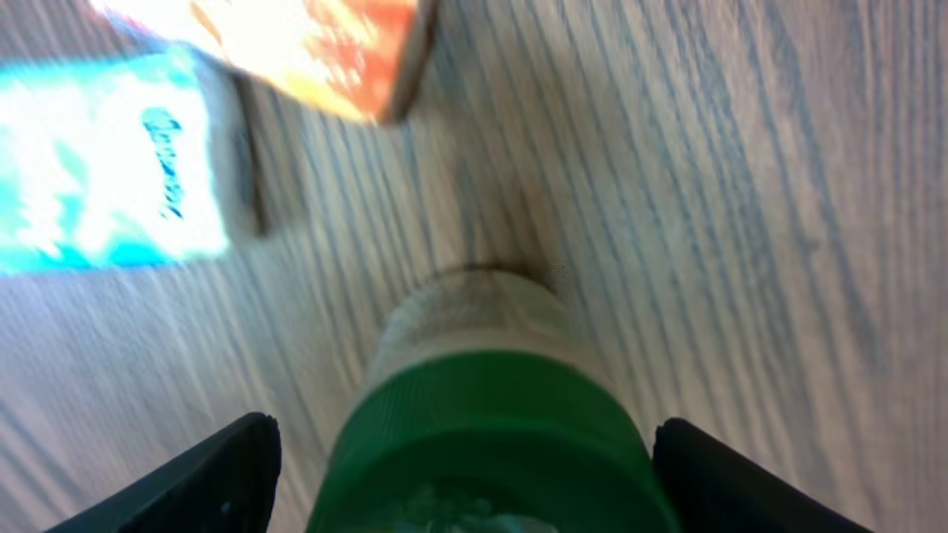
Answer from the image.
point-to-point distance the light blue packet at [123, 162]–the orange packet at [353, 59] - 0.063 m
